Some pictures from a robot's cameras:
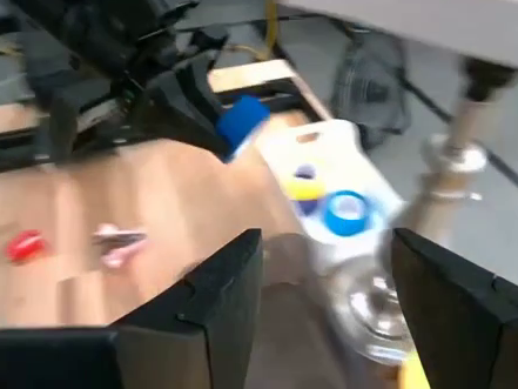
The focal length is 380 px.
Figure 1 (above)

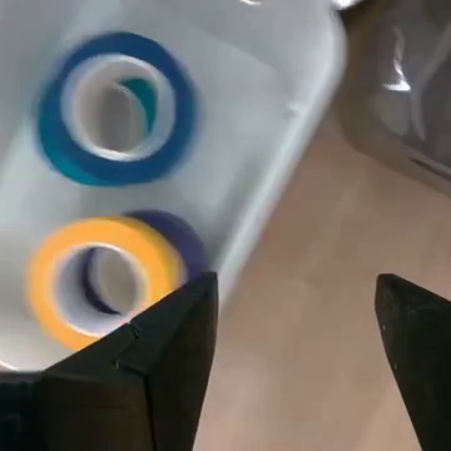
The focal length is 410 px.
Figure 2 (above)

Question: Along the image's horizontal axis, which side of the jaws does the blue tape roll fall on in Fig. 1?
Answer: Right

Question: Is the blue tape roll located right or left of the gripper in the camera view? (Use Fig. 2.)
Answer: Left

